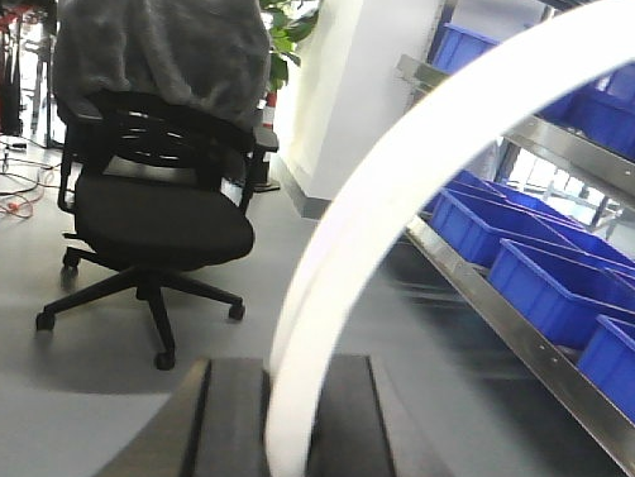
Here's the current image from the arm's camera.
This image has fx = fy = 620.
Give me the range from the camera to the spot at pixel <34, 5>. Use feet. Answer in a sentence.
Answer: The camera is 6.9 feet from the spot at pixel <34, 5>.
Point to a PVC pipe, then give the depth in feet.
Answer: <431, 160>, 0.3 feet
